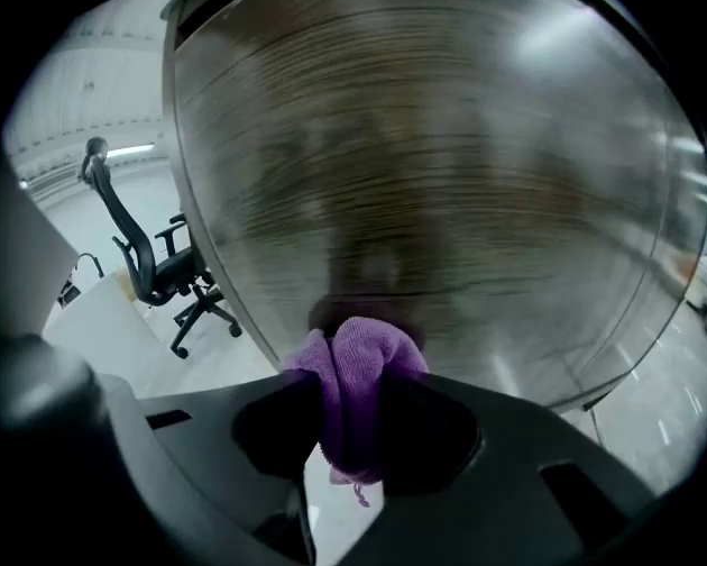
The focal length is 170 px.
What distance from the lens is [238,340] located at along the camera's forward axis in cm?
72.2

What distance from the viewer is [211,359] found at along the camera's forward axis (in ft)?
2.058

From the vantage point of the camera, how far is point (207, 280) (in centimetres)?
84.1

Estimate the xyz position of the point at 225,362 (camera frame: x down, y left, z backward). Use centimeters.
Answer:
(35.3, 57.5, -61.6)

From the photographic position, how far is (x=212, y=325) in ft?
2.776

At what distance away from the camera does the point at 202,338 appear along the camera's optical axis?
75.7 centimetres

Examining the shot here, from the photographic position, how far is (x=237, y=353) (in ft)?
2.151

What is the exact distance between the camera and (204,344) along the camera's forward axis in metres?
0.719

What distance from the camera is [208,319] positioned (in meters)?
0.899

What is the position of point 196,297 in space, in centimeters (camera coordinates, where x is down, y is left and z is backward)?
(8.2, 92.9, -80.0)

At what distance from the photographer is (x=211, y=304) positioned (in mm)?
809
